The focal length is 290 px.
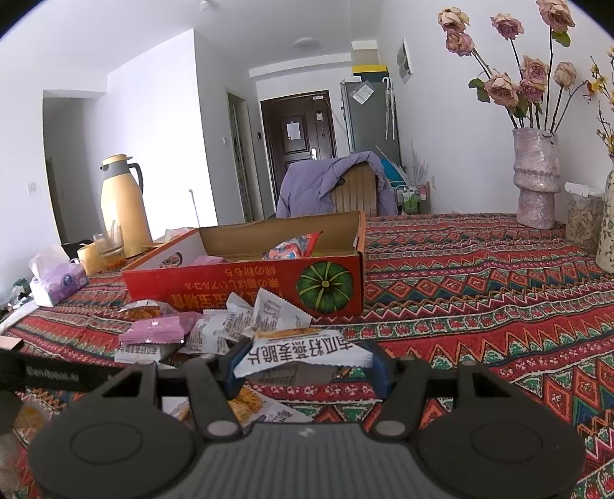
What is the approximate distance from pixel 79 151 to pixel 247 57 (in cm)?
268.9

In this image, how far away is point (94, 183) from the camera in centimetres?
277.6

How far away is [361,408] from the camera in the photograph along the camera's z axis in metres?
0.184

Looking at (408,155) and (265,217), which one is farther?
(265,217)

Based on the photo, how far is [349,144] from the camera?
2880mm

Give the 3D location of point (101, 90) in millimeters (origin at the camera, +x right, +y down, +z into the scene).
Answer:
(-2512, -2269, 2194)

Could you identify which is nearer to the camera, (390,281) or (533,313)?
(533,313)

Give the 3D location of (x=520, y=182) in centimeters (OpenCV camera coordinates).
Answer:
(50.0, -22.4, 50.9)

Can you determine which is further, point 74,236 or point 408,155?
point 74,236

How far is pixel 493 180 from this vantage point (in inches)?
35.96

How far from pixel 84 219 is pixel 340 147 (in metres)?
4.109

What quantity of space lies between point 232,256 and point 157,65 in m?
3.202

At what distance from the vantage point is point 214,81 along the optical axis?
8.650 feet

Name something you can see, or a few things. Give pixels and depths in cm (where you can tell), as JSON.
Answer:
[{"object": "glass", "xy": [109, 246]}, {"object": "jar", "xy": [583, 215]}, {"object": "yellow thermos", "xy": [123, 207], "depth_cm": 67.0}, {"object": "box", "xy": [246, 284], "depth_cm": 30.4}, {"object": "purple jacket", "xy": [330, 188], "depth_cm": 122.1}, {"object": "purple tissue pack", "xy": [58, 284]}]

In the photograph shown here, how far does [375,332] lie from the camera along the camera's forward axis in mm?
268

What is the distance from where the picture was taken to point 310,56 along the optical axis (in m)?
3.408

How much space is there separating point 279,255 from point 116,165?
645 mm

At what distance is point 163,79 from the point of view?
7.353ft
